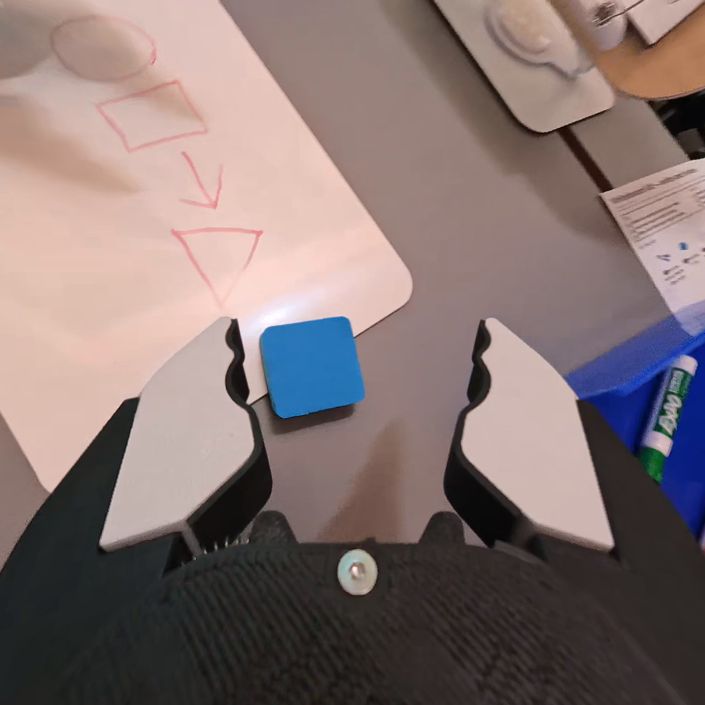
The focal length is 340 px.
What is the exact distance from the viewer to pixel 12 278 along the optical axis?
174 mm

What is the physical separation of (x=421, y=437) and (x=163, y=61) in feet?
1.002

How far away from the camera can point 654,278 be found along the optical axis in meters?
0.317

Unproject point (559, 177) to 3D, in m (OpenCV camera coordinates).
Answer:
(0.199, -0.168, 0.312)

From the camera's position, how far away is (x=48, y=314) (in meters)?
0.175

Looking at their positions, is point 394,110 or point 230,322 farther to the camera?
point 394,110

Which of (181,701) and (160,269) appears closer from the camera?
(181,701)

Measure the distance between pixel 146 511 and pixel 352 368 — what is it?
0.442ft

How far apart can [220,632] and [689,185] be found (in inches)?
22.16

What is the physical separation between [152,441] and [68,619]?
3.1 cm

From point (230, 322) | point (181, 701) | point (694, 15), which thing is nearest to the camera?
point (181, 701)

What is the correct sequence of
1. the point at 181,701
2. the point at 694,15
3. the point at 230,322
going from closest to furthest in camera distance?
the point at 181,701 < the point at 230,322 < the point at 694,15

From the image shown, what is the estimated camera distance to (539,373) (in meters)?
0.094

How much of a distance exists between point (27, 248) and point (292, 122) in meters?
0.182

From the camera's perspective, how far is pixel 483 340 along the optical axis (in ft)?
0.375

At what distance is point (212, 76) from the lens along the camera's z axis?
23.2 centimetres

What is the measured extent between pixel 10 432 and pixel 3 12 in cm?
25.4

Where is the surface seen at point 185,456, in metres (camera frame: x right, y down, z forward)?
(-0.035, 0.021, 0.073)

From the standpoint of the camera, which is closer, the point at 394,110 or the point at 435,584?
the point at 435,584

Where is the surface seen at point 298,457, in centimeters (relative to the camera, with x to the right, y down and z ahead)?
(-3.0, 5.8, 19.5)

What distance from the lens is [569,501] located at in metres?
0.064

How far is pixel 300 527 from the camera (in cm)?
18.8

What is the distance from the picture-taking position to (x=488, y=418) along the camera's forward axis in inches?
3.18
